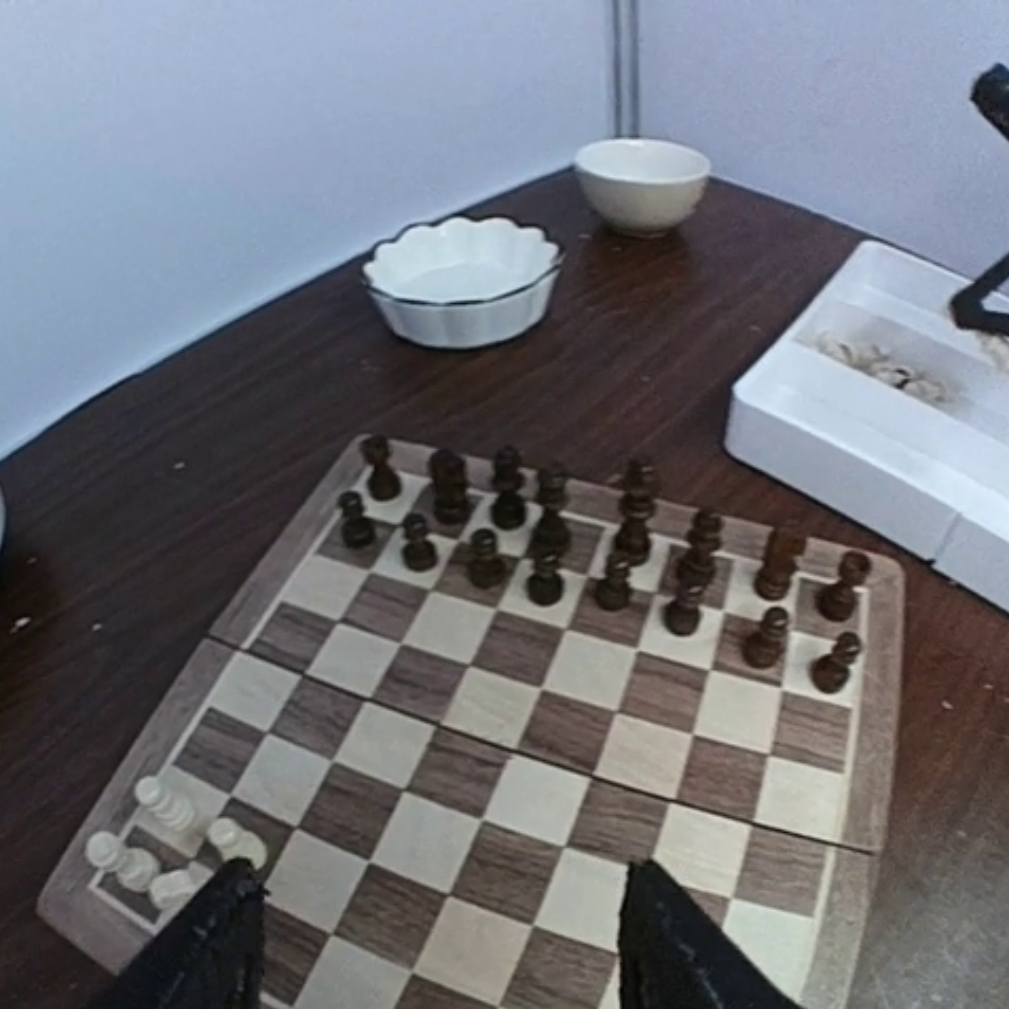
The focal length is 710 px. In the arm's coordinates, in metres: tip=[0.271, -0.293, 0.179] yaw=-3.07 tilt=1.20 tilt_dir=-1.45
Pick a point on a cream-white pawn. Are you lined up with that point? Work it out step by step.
Cream-white pawn: at (170, 804)
Going straight down, the gripper lands at: (496, 1001)
Gap right in the image ≈ -0.118 m
Gap up in the image ≈ 0.066 m
Image right, in the arm's axes = (cos(yaw), sin(yaw)) = (cos(-3.07), sin(-3.07)) = (-0.997, -0.072)
Image up, in the arm's axes = (-sin(yaw), cos(yaw)) = (0.072, -0.997)
Move = gap right · image right + gap up · image up = -0.118 · (-0.997, -0.072) + 0.066 · (0.072, -0.997) = (0.122, -0.057) m
Target = tip + move = (0.271, -0.293) + (0.122, -0.057) = (0.393, -0.350) m
Length of the move = √(0.122² + (-0.057)²) = 0.135 m
Lined up (within 0.02 m)? 0.135 ≥ 0.02, so no
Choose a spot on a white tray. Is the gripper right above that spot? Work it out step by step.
White tray: at (978, 481)
Going straight down, the gripper lands at: (496, 1001)
Gap right in the image ≈ 0.274 m
Gap up in the image ≈ 0.208 m
Image right, in the arm's axes = (cos(yaw), sin(yaw)) = (cos(-3.07), sin(-3.07)) = (-0.997, -0.072)
Image up, in the arm's axes = (-sin(yaw), cos(yaw)) = (0.072, -0.997)
Move = gap right · image right + gap up · image up = 0.274 · (-0.997, -0.072) + 0.208 · (0.072, -0.997) = (-0.258, -0.227) m
Target = tip + move = (0.271, -0.293) + (-0.258, -0.227) = (0.013, -0.520) m
Length of the move = √((-0.258)² + (-0.227)²) = 0.344 m
Lined up (within 0.02 m)? 0.344 ≥ 0.02, so no
